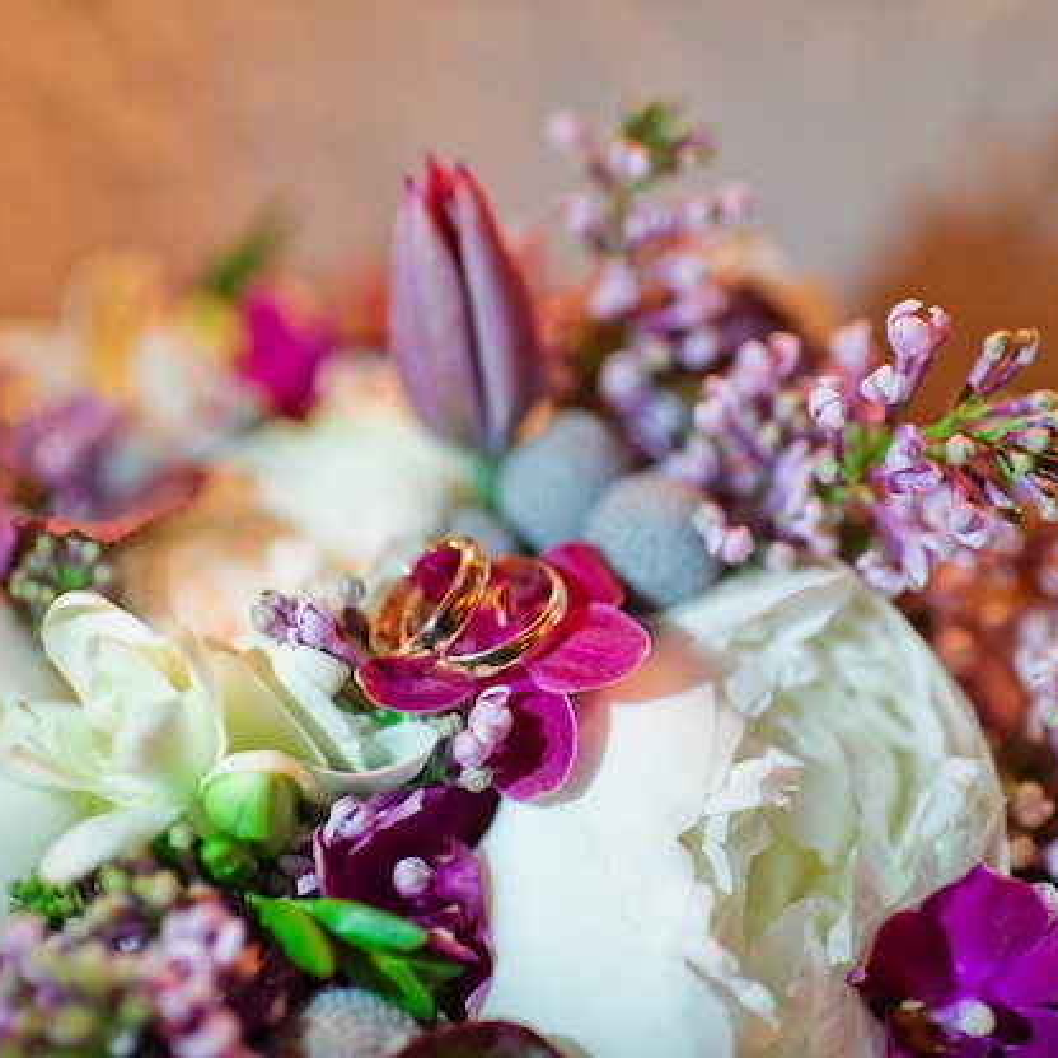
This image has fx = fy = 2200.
the magenta flower @ [461, 314]_width: 24 mm
longest side of the magenta flower @ [461, 314]: 50 mm
distance the magenta flower @ [461, 314] to the lilac sprig @ [873, 453]: 74 mm
